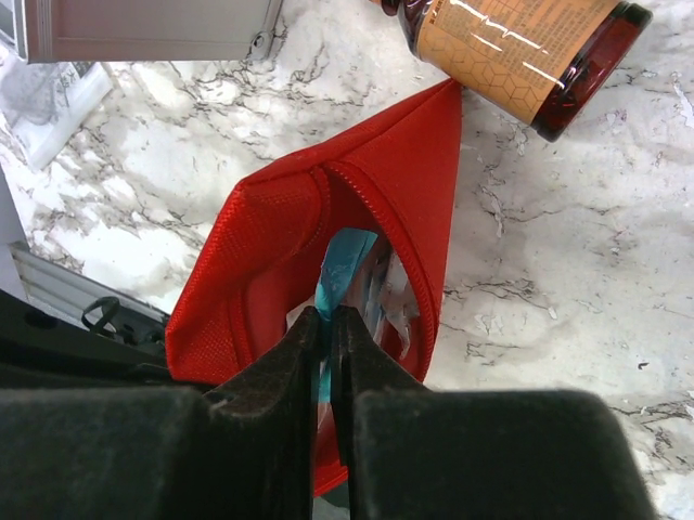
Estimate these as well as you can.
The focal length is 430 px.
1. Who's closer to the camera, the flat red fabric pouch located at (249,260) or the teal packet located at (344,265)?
Between the flat red fabric pouch located at (249,260) and the teal packet located at (344,265), the one more in the foreground is the flat red fabric pouch.
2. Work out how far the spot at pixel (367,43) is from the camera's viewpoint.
From the lens, the spot at pixel (367,43) is about 19.7 cm away.
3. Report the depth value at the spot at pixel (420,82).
The spot at pixel (420,82) has a depth from the camera of 19.1 cm.
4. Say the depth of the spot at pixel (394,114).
Judging by eye, the spot at pixel (394,114) is 13.8 cm from the camera.
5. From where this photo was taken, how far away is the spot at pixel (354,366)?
Seen from the camera, the spot at pixel (354,366) lies at a depth of 9.1 cm.
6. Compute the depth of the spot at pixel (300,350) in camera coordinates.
From the lens, the spot at pixel (300,350) is about 10.1 cm away.
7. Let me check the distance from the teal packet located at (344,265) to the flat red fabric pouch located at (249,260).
The estimated distance from the flat red fabric pouch located at (249,260) to the teal packet located at (344,265) is 3.6 cm.
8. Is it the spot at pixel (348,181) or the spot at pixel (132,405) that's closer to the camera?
Weighing the spot at pixel (348,181) against the spot at pixel (132,405) for camera distance, the nearer is the spot at pixel (132,405).
